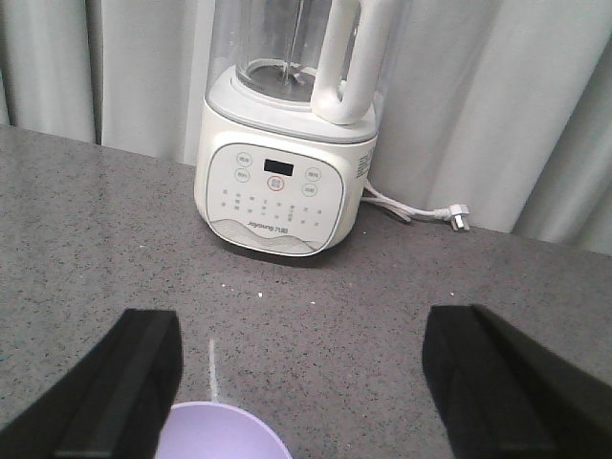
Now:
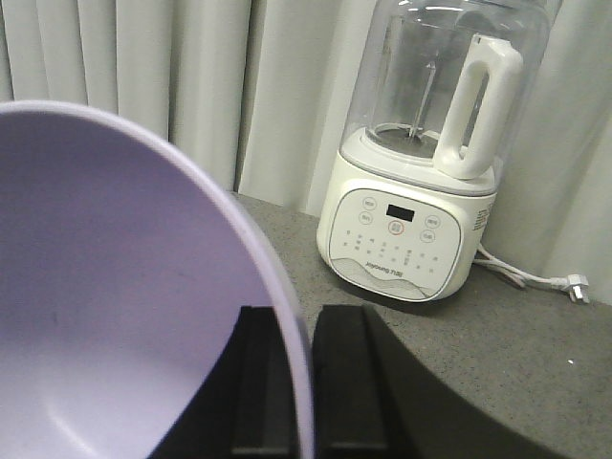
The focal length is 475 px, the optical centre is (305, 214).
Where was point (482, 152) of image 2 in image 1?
[360, 95]
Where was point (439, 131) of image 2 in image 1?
[316, 68]
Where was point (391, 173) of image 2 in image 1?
[265, 124]
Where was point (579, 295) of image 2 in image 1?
[460, 224]
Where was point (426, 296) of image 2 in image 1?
[313, 250]
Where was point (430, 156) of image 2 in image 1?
[307, 99]
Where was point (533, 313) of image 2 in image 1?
[418, 248]
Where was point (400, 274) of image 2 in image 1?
[285, 231]
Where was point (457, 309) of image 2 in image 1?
[346, 255]
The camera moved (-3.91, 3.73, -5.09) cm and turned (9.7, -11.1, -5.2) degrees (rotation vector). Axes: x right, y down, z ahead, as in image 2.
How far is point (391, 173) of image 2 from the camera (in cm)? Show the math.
Same point in image 1: (265, 124)
Lens distortion: small
With the camera's turn undone = (265, 124) rotated by (-9.7, 11.1, 5.2) degrees = (362, 206)
Parallax in y = 206 − 173 = 33 px
Pixels from centre = 206 − 214 = -8 px
Depth = (focal length × move down − pixels from centre × move ahead) / parallax = (475 × 3.73 − (-8) × (-5.09)) / 33 = (1771.75 − 40.72) / 33 = 1731.03 / 33 = 52.5 cm
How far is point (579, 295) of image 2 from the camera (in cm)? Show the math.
Same point in image 1: (460, 224)
Lens distortion: small
With the camera's turn undone = (460, 224) rotated by (-9.7, 11.1, 5.2) degrees = (569, 331)
Parallax in y = 331 − 295 = 36 px
Pixels from centre = 331 − 214 = 117 px
Depth = (focal length × move down − pixels from centre × move ahead) / parallax = (475 × 3.73 − 117 × (-5.09)) / 36 = (1771.75 − (-595.53)) / 36 = 2367.28 / 36 = 65.8 cm
